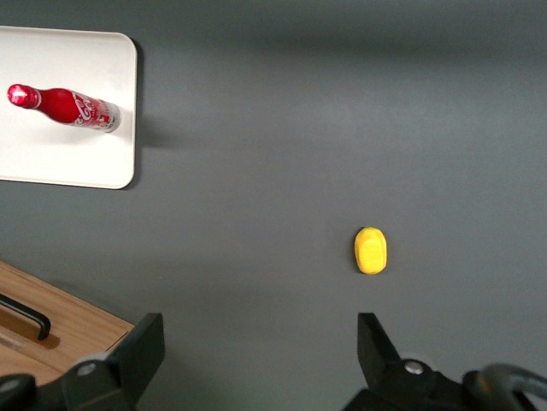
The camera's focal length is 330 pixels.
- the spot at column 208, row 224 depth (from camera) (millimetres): 591
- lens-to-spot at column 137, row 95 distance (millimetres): 572
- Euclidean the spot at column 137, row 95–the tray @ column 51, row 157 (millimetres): 197
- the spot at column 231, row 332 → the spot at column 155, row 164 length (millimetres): 336
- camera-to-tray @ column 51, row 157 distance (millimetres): 593
